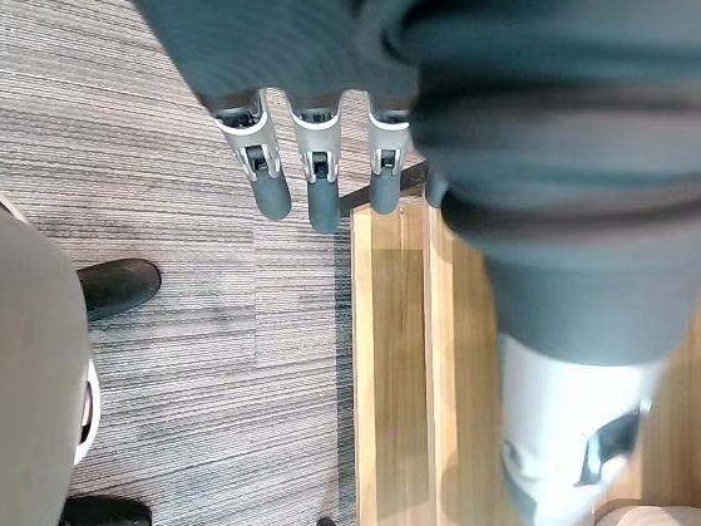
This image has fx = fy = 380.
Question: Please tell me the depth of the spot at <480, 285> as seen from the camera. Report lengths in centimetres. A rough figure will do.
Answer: 41 centimetres, roughly.

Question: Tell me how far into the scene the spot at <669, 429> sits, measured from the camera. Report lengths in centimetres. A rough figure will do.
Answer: Roughly 29 centimetres.

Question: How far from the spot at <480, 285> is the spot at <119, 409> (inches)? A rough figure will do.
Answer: It's about 19 inches.

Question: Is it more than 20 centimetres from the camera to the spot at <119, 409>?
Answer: Yes.

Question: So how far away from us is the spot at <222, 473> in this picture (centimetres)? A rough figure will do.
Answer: 55 centimetres, roughly.

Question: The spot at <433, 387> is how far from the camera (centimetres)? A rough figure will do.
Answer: It's roughly 40 centimetres from the lens.

